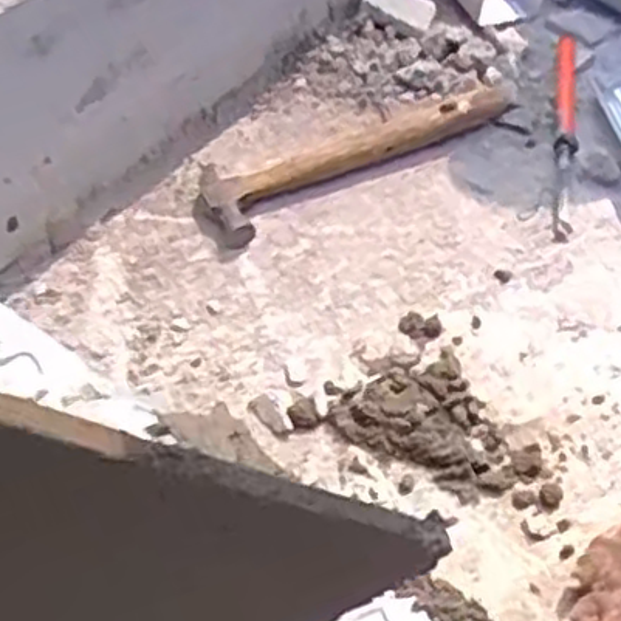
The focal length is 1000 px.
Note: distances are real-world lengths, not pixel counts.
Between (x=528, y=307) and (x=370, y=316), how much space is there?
128mm

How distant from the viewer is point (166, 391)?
2.514ft

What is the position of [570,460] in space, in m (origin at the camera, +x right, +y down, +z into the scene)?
(0.186, 0.107, 0.707)

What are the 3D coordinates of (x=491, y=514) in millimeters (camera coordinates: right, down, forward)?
(124, 140, 684)

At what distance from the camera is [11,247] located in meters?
0.826

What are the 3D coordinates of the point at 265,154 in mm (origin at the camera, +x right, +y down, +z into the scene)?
(-41, -145, 933)

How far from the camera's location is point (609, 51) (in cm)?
99.3

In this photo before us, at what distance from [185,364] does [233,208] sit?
15.0 cm

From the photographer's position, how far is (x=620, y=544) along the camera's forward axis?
638mm

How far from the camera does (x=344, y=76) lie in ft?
3.248

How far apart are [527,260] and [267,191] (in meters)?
0.234

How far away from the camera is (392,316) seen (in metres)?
0.797

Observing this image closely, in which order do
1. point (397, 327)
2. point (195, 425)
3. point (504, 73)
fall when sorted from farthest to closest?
point (504, 73)
point (397, 327)
point (195, 425)

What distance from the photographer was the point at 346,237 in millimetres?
864

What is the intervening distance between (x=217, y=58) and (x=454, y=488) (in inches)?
17.47

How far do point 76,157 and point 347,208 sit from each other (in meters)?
0.232

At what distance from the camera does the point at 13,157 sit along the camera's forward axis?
0.783 metres

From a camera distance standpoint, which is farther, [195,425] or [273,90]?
[273,90]

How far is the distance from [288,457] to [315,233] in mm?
227

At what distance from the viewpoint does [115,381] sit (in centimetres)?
77.8

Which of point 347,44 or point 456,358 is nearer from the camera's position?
point 456,358

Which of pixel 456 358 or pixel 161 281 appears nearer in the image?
pixel 456 358

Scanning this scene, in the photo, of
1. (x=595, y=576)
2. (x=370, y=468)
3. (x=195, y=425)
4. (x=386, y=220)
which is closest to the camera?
(x=195, y=425)
